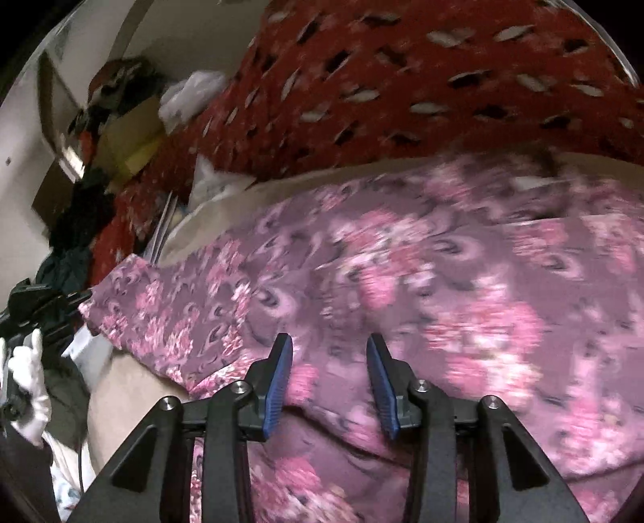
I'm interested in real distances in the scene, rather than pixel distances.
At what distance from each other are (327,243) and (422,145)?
0.218m

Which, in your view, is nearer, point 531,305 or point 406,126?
point 531,305

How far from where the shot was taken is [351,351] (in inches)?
4.75

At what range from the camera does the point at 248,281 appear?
0.191m

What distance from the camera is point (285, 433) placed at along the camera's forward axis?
105 millimetres

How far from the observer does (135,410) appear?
20.3cm

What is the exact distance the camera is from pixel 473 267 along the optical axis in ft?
0.373

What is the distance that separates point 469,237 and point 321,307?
0.318 ft

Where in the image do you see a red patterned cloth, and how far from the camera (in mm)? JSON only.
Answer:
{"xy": [403, 81], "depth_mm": 213}

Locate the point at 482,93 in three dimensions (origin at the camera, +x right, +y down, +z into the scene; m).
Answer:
(0.175, -0.202, 0.179)

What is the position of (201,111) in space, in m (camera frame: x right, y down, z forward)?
(-0.251, -0.326, 0.372)

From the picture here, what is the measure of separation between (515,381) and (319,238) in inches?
6.08

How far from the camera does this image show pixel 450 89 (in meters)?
0.196

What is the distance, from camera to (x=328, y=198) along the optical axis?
0.203 meters

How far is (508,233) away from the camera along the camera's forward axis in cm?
11.2

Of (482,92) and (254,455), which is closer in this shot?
(254,455)

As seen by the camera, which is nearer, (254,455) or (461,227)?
(254,455)

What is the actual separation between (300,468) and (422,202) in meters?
0.174
